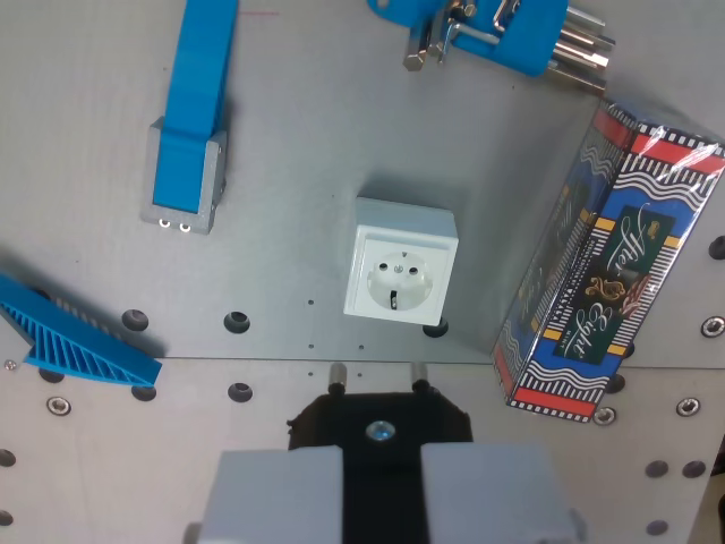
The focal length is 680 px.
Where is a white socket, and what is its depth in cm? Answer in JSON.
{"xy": [401, 262], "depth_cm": 42.2}
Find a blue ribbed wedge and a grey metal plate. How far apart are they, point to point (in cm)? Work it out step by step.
Blue ribbed wedge: pixel (75, 340), depth ≈ 45.0 cm
Grey metal plate: pixel (295, 171), depth ≈ 43.0 cm
Offset in the image plane ≈ 18.2 cm
Depth offset = 45.0 − 43.0 = 2.0 cm
Distance = √(offset in the image plane² + depth offset²) = √(18.2² + 2.0²) = 18.3 cm
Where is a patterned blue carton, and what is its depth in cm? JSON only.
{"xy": [607, 266], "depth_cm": 39.8}
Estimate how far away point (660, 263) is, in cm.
39.9
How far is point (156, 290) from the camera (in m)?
0.47
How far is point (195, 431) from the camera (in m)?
0.52
